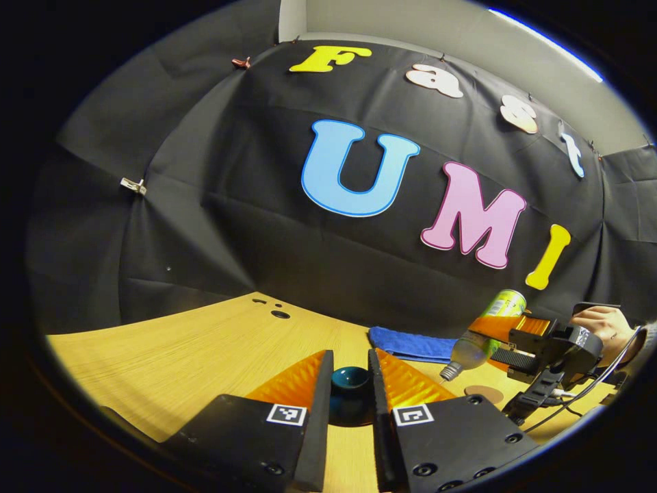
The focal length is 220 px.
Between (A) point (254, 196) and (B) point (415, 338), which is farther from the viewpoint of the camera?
(A) point (254, 196)

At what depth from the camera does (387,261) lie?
2.009 ft

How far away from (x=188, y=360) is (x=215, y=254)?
462 mm

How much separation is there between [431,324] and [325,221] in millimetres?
502

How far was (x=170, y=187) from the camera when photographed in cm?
49.4

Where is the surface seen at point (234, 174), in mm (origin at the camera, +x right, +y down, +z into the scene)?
(-296, -251, 604)

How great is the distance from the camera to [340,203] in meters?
0.605

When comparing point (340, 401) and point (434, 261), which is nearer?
point (340, 401)

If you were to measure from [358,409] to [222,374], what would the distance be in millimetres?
222

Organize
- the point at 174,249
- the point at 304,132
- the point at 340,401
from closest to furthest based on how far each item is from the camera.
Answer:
the point at 340,401 < the point at 174,249 < the point at 304,132

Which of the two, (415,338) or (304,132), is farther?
(304,132)

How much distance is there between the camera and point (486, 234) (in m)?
0.564

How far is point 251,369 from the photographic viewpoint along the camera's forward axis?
260 millimetres

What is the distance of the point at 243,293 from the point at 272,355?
0.399 meters

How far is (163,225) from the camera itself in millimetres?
502

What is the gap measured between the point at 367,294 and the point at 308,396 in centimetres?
57.2

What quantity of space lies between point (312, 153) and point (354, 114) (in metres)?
0.220

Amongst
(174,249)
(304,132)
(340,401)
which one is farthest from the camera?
(304,132)

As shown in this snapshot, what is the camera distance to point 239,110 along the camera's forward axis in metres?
0.572

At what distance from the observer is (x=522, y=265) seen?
0.541 meters

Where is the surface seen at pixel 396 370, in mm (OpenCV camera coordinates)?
(39, 84, 106)

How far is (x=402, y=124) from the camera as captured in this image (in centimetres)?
59.1

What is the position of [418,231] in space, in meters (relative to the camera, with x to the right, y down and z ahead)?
(0.260, -0.050, 0.596)
